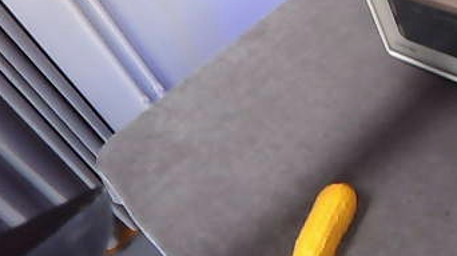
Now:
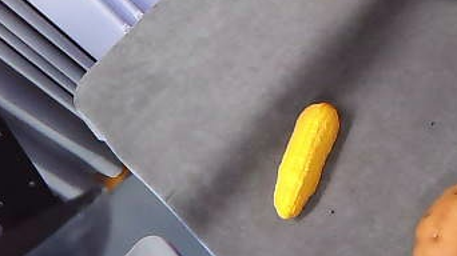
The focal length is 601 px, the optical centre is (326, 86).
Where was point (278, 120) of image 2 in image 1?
[297, 197]
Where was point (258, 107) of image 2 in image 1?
[278, 183]
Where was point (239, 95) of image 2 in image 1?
[260, 169]
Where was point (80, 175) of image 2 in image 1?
hidden
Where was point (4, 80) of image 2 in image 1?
[19, 138]
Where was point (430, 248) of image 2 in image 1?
out of view
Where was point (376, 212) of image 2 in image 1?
out of view
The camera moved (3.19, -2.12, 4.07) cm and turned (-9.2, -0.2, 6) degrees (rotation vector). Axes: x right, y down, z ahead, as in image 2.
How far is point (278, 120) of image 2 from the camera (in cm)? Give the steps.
Same point in image 1: (297, 197)
Lens distortion: small
Without the rotation = (297, 197) rotated by (9.2, 0.2, -6) degrees = (306, 102)
Disparity in x = 306 - 278 = 28 px
Pixels from centre = 306 - 326 = -20 px
Depth = (focal length * move right - pixels from centre * move ahead) / disparity = (601 * 3.19 - (-20) * 4.07) / 28 = (1917.19 - (-81.4)) / 28 = 1998.59 / 28 = 71.4 cm
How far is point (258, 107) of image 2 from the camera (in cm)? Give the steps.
Same point in image 1: (278, 183)
Lens distortion: small
Without the rotation = (278, 183) rotated by (9.2, 0.2, -6) degrees = (286, 90)
Disparity in x = 286 - 258 = 28 px
Pixels from centre = 286 - 326 = -40 px
Depth = (focal length * move right - pixels from centre * move ahead) / disparity = (601 * 3.19 - (-40) * 4.07) / 28 = (1917.19 - (-162.8)) / 28 = 2079.99 / 28 = 74.3 cm
